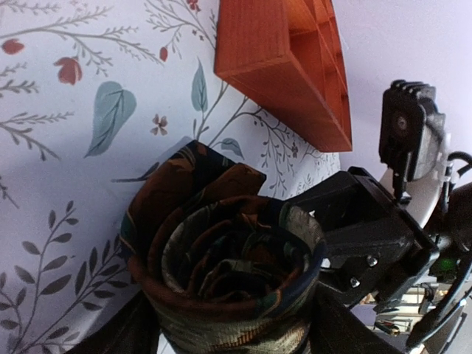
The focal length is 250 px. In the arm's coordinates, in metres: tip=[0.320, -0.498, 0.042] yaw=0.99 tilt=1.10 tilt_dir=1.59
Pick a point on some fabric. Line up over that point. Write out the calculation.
Fabric: at (194, 256)
Going straight down, the gripper lands at: (170, 282)
Offset right in the picture ≈ -0.012 m (measured parallel to the ground, though from here the point appears right of the landing spot)
Offset up in the picture ≈ 0.021 m
Picture right, in the arm's axes = (cos(yaw), sin(yaw)) = (cos(0.99), sin(0.99)) = (0.549, 0.836)
Picture up, in the arm's axes = (-sin(yaw), cos(yaw)) = (-0.836, 0.549)
Move = offset right · picture right + offset up · picture up = -0.012 · (0.549, 0.836) + 0.021 · (-0.836, 0.549) = (-0.024, 0.001) m
New position = tip + move = (0.320, -0.498) + (-0.024, 0.001) = (0.296, -0.497) m
Length of the move = √((-0.024)² + 0.001²) = 0.024 m
Lined up before the move (within 0.02 m)? 0.024 ≥ 0.02, so no
